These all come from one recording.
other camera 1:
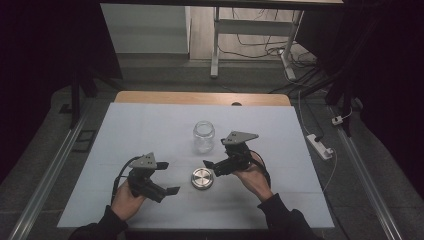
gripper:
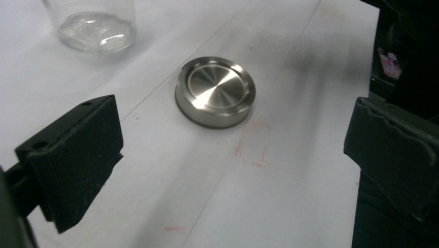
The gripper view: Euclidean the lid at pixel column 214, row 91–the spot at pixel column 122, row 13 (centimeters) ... 15.8
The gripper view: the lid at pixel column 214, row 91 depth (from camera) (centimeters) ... 19.8
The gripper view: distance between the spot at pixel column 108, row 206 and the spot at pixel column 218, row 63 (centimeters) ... 15.1
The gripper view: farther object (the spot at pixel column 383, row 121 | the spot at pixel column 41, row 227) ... spot at pixel column 41, row 227
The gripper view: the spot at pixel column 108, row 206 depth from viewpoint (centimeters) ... 14.5
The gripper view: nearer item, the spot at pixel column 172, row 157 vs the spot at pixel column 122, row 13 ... spot at pixel column 172, row 157
